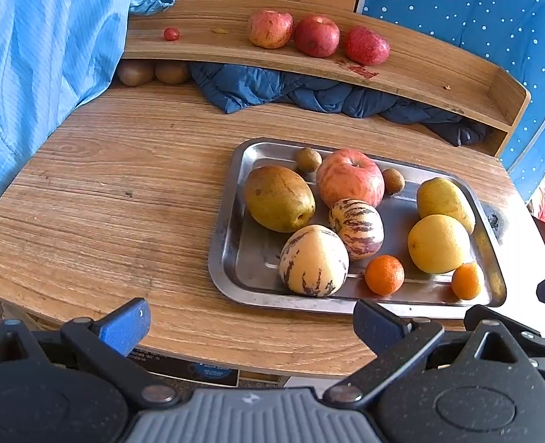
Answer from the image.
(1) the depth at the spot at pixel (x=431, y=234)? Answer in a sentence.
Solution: The camera sees the spot at pixel (x=431, y=234) at a depth of 253 millimetres.
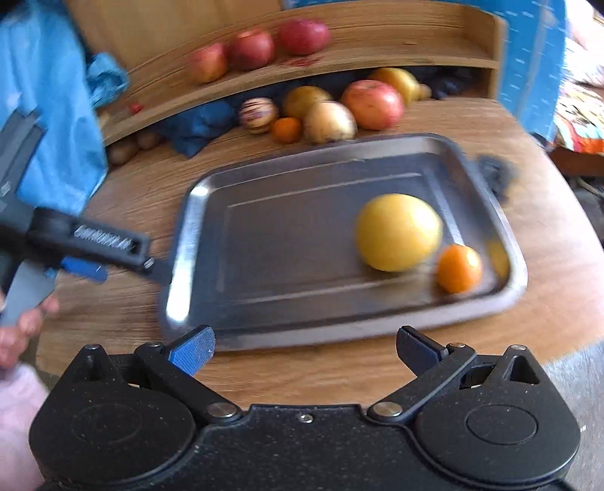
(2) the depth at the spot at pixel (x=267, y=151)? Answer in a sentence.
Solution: The camera sees the spot at pixel (x=267, y=151) at a depth of 326 millimetres.
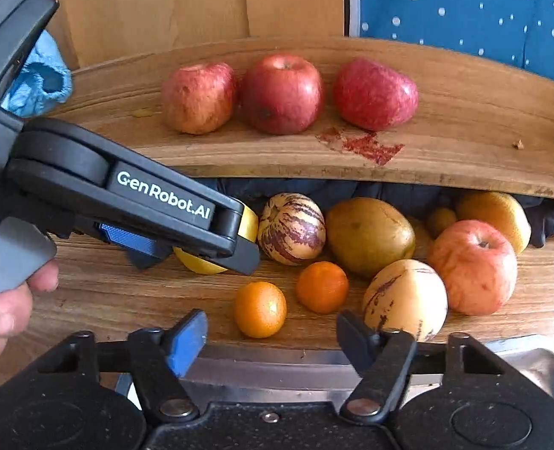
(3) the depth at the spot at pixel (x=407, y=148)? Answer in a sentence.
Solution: The camera sees the spot at pixel (x=407, y=148) at a depth of 225 millimetres.
